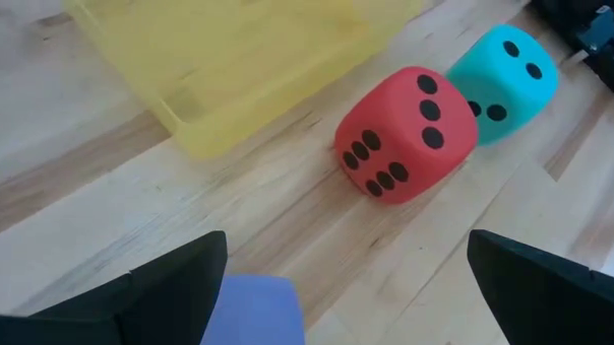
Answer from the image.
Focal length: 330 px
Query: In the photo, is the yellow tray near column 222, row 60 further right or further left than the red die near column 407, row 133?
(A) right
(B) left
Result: (B) left
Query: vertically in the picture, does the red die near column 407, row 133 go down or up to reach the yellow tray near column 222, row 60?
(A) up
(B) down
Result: (A) up
